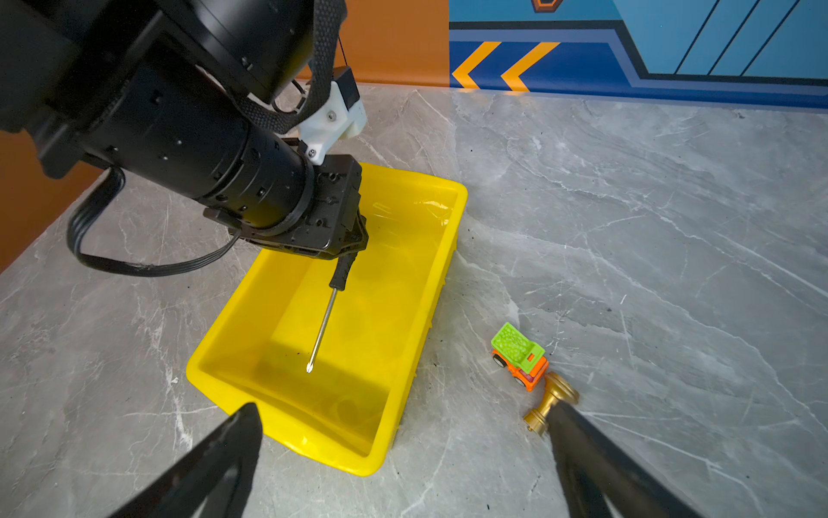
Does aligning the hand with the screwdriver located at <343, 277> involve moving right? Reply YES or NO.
NO
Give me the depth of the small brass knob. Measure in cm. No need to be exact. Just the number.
23
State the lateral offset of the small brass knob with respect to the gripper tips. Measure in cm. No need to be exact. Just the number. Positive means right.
+12
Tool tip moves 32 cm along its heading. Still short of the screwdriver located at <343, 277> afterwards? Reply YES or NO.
NO
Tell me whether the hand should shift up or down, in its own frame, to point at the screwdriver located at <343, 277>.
down
